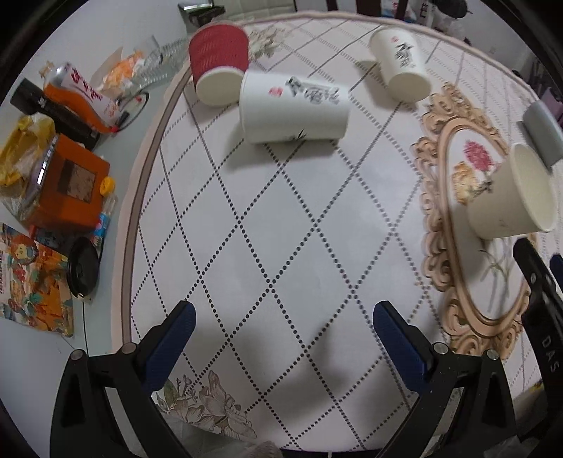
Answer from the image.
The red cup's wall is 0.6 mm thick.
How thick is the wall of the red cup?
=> The red cup's wall is 0.6 mm thick.
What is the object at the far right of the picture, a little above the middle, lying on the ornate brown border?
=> It is a plain cream-coloured cup tipped on its side.
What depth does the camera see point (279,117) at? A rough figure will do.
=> Around 0.15m.
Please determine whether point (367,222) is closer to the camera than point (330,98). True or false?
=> false
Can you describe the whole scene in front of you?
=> I am looking down at a table covered with a white, diamond-patterned cloth that has floral details and an ornate brown border. Several cups, mostly white or cream and one red, are spread along the top and right side. On the left, a glassy surface holds a clutter of orange containers, packets and other small items.
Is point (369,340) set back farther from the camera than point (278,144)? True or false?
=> false
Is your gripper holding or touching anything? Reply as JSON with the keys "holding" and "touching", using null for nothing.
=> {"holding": null, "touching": null}
